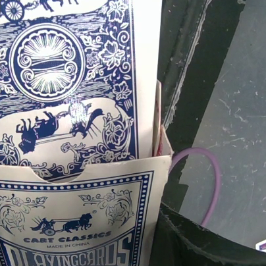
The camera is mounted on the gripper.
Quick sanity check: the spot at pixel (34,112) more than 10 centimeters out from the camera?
Nope.
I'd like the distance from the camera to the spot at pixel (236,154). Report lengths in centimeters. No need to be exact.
42
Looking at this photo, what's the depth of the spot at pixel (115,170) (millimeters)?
82
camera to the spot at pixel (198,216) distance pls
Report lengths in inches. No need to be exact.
17
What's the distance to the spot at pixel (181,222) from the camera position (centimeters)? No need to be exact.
10
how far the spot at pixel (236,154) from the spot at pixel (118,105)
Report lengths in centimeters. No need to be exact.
37
